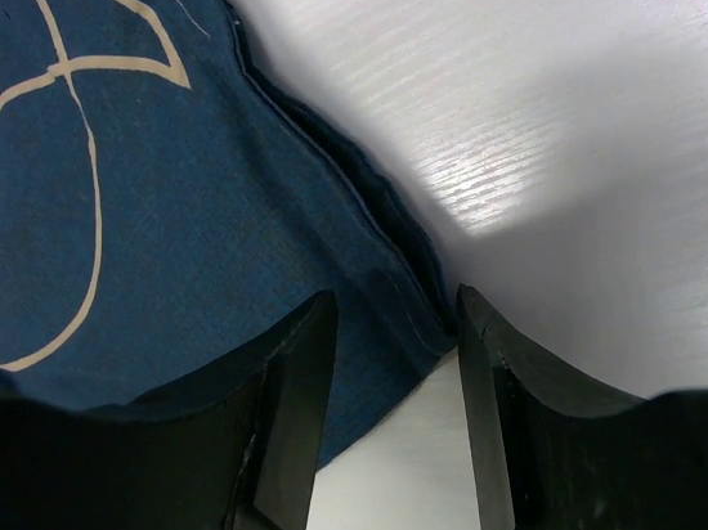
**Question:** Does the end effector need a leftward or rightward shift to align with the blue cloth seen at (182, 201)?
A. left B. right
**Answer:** A

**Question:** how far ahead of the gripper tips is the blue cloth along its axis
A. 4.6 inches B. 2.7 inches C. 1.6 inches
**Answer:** C

